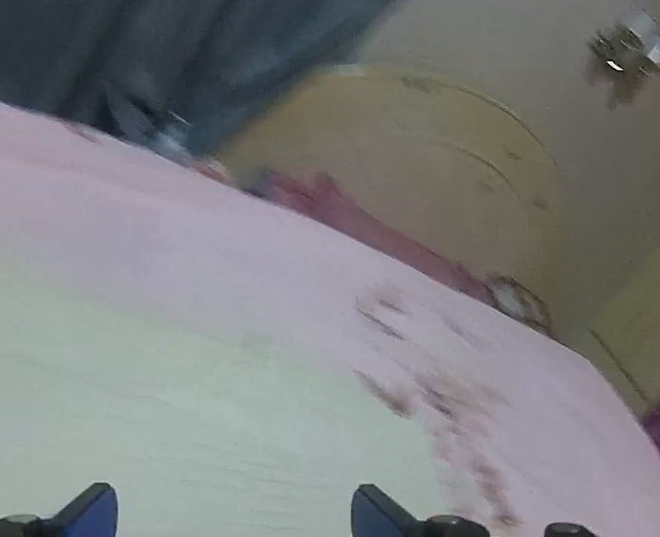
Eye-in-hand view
(1) Could you tell me how far apart point 3,35 and point 351,191 really are in meters?
Solution: 1.17 m
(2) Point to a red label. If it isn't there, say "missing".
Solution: missing
(3) the depth at the pink floral bedspread at 117,217 in meters? If it isn't there, say "missing".
Solution: 0.35 m
(4) How much further away from here is point 518,249 than point 182,12 in meters?
Solution: 0.87 m
